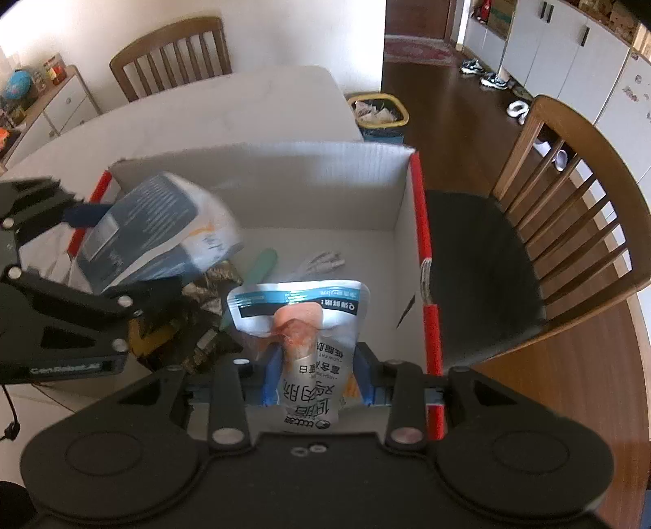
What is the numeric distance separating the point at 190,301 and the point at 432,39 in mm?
3214

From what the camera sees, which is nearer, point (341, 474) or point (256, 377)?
point (341, 474)

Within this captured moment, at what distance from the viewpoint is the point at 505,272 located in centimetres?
60.6

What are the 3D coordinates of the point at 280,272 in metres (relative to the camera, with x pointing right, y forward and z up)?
(-0.029, 0.243, 0.002)

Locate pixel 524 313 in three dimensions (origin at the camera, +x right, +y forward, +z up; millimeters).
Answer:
(466, 562, -85)

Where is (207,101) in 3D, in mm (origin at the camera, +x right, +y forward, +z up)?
(-166, 380, 262)

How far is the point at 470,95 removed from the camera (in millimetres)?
1629

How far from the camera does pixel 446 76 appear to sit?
1747 millimetres

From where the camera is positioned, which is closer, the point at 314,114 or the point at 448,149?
the point at 314,114

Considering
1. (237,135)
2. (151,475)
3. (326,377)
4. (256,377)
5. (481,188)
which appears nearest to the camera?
(151,475)

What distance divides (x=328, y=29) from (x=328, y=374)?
4.031 ft

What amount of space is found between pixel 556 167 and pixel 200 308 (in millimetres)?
1903

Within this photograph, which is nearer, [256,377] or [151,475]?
[151,475]

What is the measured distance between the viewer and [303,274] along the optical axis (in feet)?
0.769

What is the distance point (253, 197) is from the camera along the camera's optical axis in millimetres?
252

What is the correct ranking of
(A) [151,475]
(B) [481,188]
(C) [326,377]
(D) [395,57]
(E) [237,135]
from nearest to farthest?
(A) [151,475]
(C) [326,377]
(E) [237,135]
(B) [481,188]
(D) [395,57]

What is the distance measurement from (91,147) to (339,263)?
459mm

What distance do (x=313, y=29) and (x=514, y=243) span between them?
1.010 m

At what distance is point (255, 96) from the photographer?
375 mm

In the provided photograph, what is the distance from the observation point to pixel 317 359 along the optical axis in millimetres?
127

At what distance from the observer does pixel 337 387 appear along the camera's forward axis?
0.129m

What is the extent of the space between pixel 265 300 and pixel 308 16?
117.4 centimetres

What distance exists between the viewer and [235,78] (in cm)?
40.5
